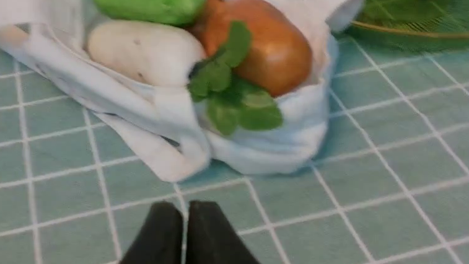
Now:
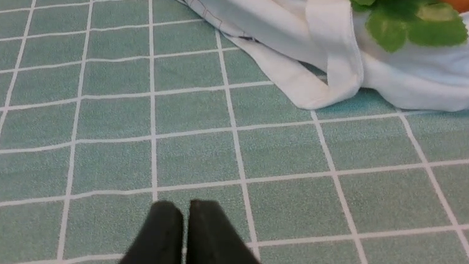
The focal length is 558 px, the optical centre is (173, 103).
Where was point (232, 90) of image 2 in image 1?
[103, 169]
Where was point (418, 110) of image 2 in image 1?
[259, 174]
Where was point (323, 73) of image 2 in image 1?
[180, 147]
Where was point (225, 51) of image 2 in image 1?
[93, 127]
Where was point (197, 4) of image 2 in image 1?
[63, 83]
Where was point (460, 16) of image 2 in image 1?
[275, 101]
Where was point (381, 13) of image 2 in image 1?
[216, 101]
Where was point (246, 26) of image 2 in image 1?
[108, 107]
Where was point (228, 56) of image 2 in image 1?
[96, 133]
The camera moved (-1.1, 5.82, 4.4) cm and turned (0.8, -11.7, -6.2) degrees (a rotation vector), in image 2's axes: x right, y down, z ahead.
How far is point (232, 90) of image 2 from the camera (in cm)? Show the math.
In image 1: (103, 169)
Lens distortion: small
Without the rotation = (103, 169) rotated by (-0.8, 11.7, 6.2) degrees = (210, 175)
Shift in y = 175 - 90 = 85 px
Pixels from centre = 175 - 103 = 72 px
Depth = (focal length * move down - pixels from centre * move ahead) / shift = (558 * 5.82 - 72 * 4.4) / 85 = (3247.56 - 316.8) / 85 = 2930.76 / 85 = 34.5 cm
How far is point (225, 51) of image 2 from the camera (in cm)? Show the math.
In image 1: (93, 127)
Lens distortion: small
Without the rotation = (93, 127) rotated by (-0.8, 11.7, 6.2) degrees = (205, 132)
Shift in y = 132 - 51 = 81 px
Pixels from centre = 132 - 103 = 29 px
Depth = (focal length * move down - pixels from centre * move ahead) / shift = (558 * 5.82 - 29 * 4.4) / 81 = (3247.56 - 127.6) / 81 = 3119.96 / 81 = 38.5 cm
